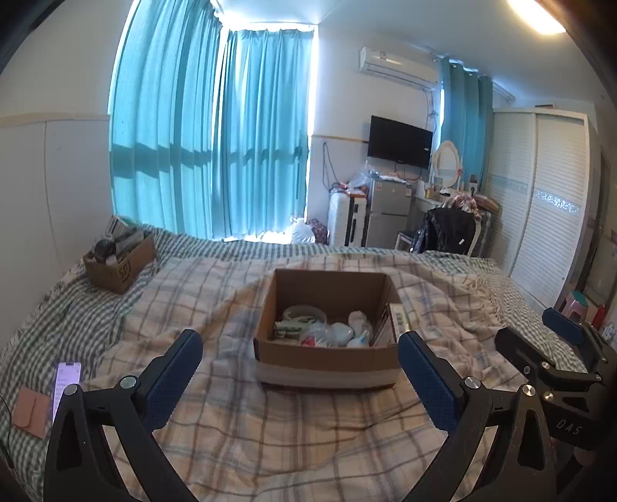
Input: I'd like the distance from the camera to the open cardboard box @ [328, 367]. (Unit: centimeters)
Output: 28.8 cm from the camera.
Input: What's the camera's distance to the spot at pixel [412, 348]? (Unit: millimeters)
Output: Looks like 91 mm.
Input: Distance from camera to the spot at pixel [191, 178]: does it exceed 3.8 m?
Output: Nope
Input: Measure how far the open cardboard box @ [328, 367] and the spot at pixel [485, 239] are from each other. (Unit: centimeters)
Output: Just about 279.5 cm.
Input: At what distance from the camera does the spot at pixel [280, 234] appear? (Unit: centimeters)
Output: That's 249.9 cm.
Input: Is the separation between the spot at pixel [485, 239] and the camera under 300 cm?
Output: Yep
